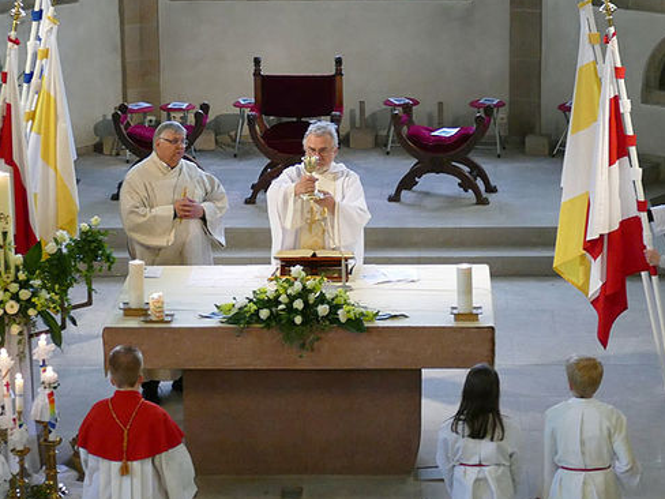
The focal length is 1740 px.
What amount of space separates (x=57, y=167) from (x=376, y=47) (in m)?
5.96

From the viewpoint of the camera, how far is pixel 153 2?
16312 mm

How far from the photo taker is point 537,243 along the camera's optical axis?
13.6 metres

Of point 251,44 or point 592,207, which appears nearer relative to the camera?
point 592,207

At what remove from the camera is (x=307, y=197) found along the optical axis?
1023 centimetres

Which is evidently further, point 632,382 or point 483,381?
point 632,382

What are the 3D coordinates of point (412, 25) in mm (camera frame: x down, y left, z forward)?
(-2114, -752, 16307)

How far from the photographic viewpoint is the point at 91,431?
8.26 meters

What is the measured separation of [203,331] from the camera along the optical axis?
9.17 meters

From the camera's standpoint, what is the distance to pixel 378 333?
9.13 m

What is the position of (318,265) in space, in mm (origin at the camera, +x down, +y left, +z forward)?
(88, 81, 9807)

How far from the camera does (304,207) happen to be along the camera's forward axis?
1035cm

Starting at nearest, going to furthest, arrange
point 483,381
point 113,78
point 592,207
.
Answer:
point 483,381
point 592,207
point 113,78

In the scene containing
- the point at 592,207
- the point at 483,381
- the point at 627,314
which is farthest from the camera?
the point at 627,314

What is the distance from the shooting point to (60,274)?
925 cm

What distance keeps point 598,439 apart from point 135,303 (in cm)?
266

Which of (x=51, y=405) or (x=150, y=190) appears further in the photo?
(x=150, y=190)

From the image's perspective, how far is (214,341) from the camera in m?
9.18

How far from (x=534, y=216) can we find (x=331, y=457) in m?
4.68

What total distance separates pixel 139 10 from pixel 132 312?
7.43 metres

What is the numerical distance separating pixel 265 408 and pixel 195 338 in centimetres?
69

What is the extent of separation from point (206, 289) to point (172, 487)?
175 cm

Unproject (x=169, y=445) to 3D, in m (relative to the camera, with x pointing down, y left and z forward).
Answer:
(0.93, 0.78, 8.31)
